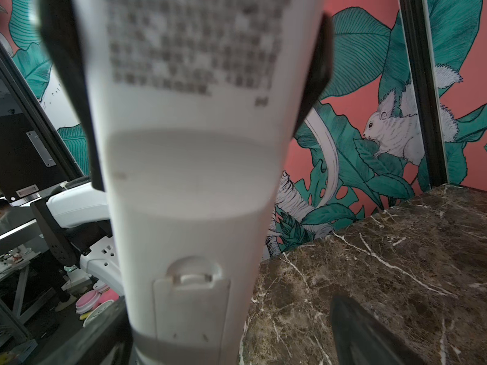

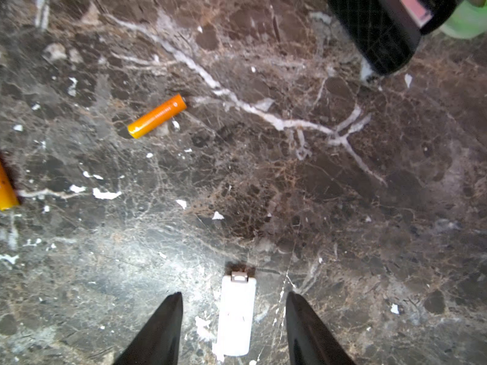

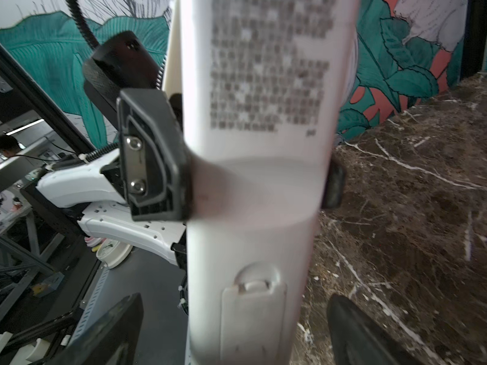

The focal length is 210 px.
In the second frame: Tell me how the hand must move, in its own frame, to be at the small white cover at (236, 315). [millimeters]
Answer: right 4, then down 59, then forward 34
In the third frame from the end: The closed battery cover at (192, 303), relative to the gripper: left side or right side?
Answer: left
